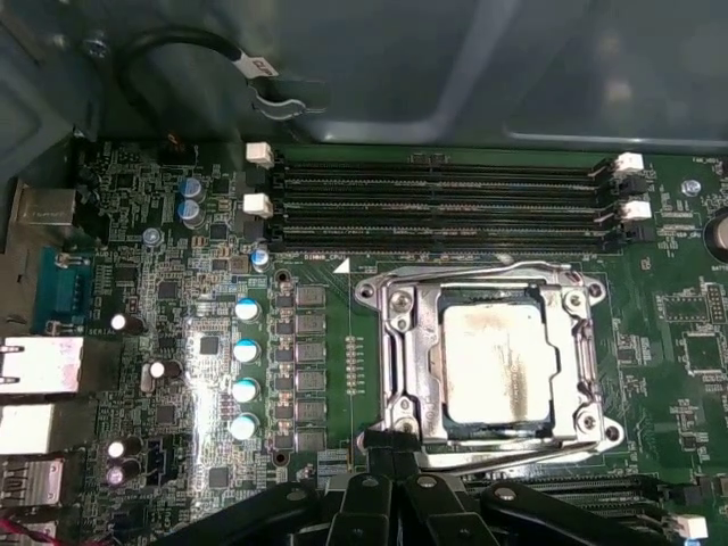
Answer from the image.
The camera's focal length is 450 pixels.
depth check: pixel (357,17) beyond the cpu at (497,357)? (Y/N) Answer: N
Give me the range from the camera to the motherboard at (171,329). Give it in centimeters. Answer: about 16.8 centimeters
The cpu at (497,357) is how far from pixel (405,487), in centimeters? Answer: about 7.6 centimeters
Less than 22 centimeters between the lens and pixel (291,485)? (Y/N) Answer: Y
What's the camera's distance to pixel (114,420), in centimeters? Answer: about 16.0 centimeters
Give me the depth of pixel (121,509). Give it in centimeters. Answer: about 15.4 centimeters
